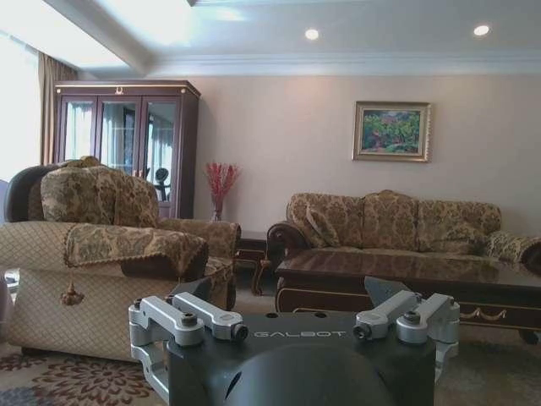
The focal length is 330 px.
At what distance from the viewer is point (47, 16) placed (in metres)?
2.818

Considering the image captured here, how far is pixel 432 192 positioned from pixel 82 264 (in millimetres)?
3352

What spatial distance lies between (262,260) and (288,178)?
1.196 m

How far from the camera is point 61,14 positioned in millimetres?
2758

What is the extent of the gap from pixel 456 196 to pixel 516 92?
1243 mm

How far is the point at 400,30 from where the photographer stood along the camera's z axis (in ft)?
10.412

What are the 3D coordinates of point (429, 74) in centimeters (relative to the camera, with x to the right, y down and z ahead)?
(170.1, -145.0, 359.7)

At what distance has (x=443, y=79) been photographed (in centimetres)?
357.7

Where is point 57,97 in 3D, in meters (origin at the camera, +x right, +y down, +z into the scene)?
(-2.430, -1.250, 3.724)

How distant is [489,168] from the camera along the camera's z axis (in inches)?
137.86

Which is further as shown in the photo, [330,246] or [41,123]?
[41,123]

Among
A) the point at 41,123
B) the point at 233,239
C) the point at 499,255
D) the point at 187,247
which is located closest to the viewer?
the point at 187,247

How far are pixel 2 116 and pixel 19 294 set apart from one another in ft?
8.669

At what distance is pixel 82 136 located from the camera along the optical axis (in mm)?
3759

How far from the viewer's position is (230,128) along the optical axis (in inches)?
152.70

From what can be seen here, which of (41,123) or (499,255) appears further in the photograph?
(41,123)

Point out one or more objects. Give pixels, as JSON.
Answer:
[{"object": "table", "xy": [407, 281]}]

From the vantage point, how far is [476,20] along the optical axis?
2944 millimetres
